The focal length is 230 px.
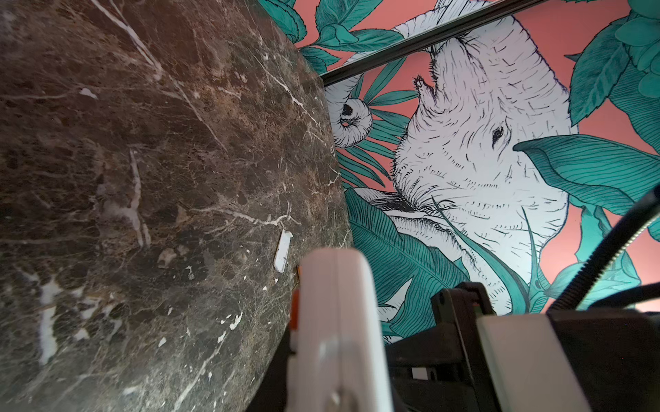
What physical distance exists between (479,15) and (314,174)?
0.655 meters

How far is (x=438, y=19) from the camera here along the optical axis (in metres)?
0.661

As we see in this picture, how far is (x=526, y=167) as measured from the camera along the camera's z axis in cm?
66.0

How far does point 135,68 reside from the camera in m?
0.194

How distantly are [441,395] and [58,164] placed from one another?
257mm

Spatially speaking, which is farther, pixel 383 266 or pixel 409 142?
pixel 383 266

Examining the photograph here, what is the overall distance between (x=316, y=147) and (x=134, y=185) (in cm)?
44.8

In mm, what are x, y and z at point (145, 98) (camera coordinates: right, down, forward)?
(-152, -80, 198)

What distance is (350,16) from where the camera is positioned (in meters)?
0.583

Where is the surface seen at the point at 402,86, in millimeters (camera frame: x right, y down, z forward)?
(260, -344, 759)

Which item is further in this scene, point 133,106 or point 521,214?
point 521,214

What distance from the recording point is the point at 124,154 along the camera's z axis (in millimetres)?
175

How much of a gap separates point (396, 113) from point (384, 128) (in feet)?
0.193

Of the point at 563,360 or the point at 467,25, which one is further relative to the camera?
the point at 467,25

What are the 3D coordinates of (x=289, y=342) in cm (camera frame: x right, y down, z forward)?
(-1.1, 4.3, 7.5)

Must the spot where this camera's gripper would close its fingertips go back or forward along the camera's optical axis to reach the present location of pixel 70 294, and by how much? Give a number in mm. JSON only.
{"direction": "forward", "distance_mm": 42}

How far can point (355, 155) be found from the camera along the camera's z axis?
821 mm

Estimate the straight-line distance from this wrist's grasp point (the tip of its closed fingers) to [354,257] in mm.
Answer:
42

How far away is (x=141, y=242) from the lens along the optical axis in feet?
0.576

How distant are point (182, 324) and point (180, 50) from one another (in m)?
0.251

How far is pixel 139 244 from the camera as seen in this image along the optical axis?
174mm

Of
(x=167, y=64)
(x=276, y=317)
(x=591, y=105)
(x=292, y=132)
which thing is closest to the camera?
(x=167, y=64)

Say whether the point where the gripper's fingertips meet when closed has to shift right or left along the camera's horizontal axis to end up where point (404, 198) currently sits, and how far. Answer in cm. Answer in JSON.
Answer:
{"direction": "right", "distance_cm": 27.4}

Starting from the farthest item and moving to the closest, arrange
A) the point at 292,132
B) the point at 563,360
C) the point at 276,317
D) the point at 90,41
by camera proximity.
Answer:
the point at 292,132, the point at 276,317, the point at 90,41, the point at 563,360

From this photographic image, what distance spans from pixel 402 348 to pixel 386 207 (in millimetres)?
674

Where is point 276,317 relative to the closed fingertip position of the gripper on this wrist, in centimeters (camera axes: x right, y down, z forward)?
(-6.2, 9.9, 21.9)

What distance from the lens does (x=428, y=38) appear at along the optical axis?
2.328 feet
